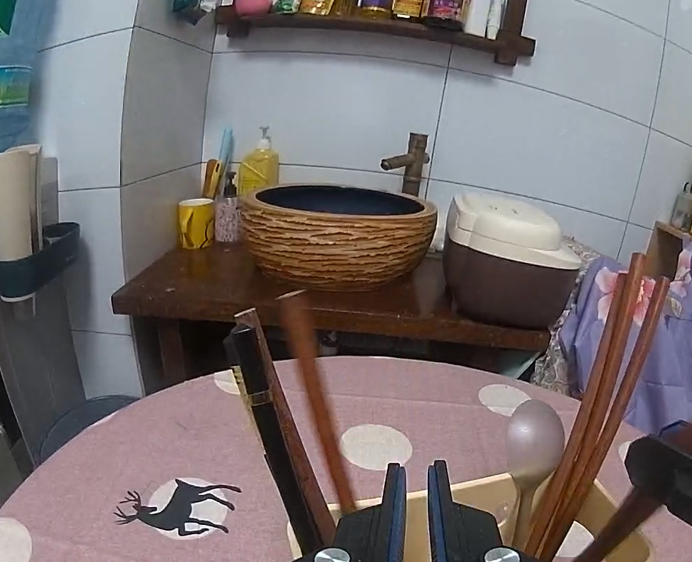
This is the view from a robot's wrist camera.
<question>Straight-line distance, the point at (x=647, y=409) to the point at (x=409, y=318) (cm)?</question>
<answer>48.9cm</answer>
<question>Could you check if the point at (x=647, y=409) is closer to the camera than 160cm?</question>
<answer>yes</answer>
<question>Can you tell how far the point at (x=425, y=230) is from the camera (cm)?</question>
<answer>79.3cm</answer>
<question>If I'm looking through this camera, how far away is the point at (x=253, y=335) (cm)?</question>
<answer>12.6cm</answer>
<question>The point at (x=549, y=82) to the point at (x=425, y=230), how far (cm)?</question>
<answer>61.6cm</answer>
<question>which is nearer, the point at (x=613, y=186) or the point at (x=294, y=250)</question>
<answer>the point at (x=294, y=250)</answer>
<question>checking depth order, the point at (x=409, y=318) or the point at (x=549, y=82) nearer the camera?</question>
<answer>the point at (x=409, y=318)</answer>
